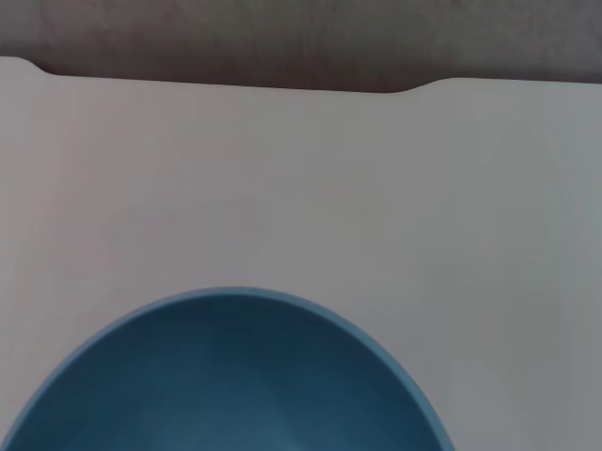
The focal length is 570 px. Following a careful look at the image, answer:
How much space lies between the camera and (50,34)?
572 mm

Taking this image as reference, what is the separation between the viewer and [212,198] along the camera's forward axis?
0.43 metres

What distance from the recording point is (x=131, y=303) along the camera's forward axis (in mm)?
373

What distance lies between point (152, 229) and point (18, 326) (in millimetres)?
105

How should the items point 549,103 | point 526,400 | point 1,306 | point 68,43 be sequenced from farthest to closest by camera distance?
1. point 68,43
2. point 549,103
3. point 1,306
4. point 526,400

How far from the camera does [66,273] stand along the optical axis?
39.1cm

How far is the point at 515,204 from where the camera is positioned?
15.84 inches

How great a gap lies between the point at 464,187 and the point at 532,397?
0.16 metres

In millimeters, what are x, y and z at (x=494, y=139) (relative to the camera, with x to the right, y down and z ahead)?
(145, -68, 446)

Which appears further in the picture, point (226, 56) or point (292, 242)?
point (226, 56)

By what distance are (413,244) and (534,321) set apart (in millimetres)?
89

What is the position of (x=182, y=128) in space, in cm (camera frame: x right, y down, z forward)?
(-10.6, -8.3, 48.2)

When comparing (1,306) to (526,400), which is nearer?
(526,400)

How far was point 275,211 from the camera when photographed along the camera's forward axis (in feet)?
1.36

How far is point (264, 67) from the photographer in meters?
0.55

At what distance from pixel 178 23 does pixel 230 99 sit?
98mm

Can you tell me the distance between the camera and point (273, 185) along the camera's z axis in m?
0.43

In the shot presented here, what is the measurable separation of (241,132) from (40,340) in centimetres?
21.8

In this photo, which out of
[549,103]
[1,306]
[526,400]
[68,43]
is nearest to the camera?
[526,400]

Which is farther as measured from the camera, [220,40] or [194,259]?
[220,40]

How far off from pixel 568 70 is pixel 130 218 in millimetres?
385

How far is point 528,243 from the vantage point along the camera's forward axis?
0.38 meters

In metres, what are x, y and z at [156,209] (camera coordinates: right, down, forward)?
(-0.112, -0.013, 0.424)
